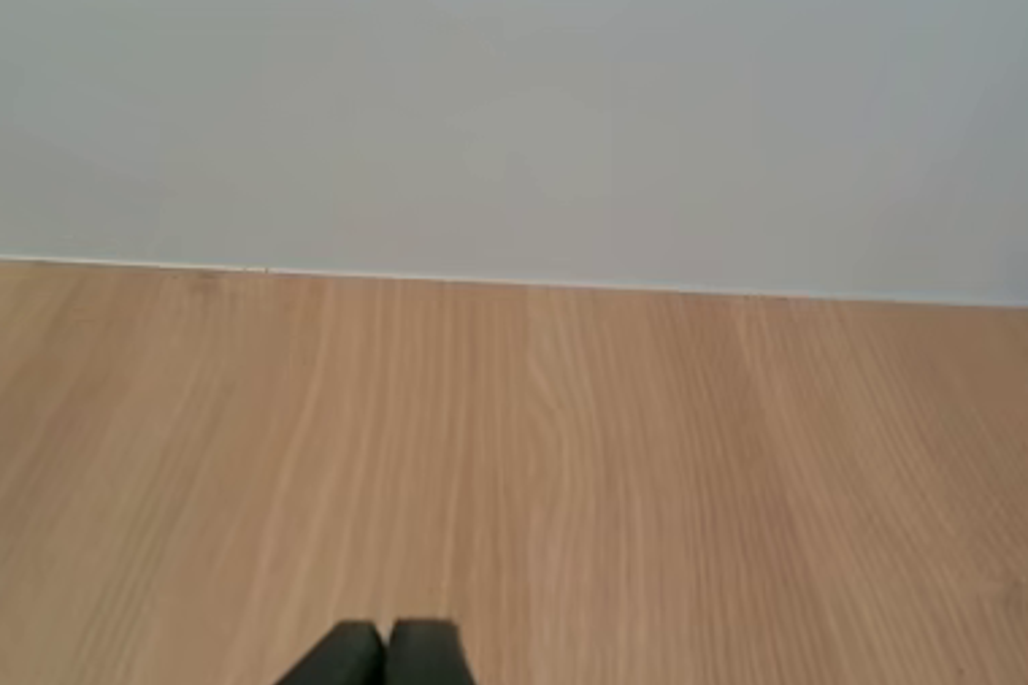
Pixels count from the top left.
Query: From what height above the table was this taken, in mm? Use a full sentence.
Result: The camera is 219 mm above the table.
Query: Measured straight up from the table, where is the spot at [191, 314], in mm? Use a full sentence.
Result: Relative to the table, the height of the spot at [191, 314] is 0 mm.
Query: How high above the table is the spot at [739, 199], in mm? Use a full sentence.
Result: The spot at [739, 199] is 43 mm above the table.
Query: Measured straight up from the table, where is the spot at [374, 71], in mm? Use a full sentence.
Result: Measured up from the table, the spot at [374, 71] is at 87 mm.
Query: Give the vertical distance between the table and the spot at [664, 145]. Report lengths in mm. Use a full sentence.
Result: Measured up from the table, the spot at [664, 145] is at 64 mm.
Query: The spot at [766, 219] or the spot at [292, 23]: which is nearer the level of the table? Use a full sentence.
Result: The one that's lower is the spot at [766, 219].
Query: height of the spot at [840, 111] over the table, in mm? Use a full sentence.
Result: The spot at [840, 111] is 81 mm above the table.
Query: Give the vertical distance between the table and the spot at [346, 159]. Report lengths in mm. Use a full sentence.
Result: The spot at [346, 159] is 52 mm above the table.
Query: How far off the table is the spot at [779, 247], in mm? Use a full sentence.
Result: Measured up from the table, the spot at [779, 247] is at 23 mm.
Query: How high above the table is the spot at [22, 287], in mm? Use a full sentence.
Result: Relative to the table, the height of the spot at [22, 287] is 0 mm.
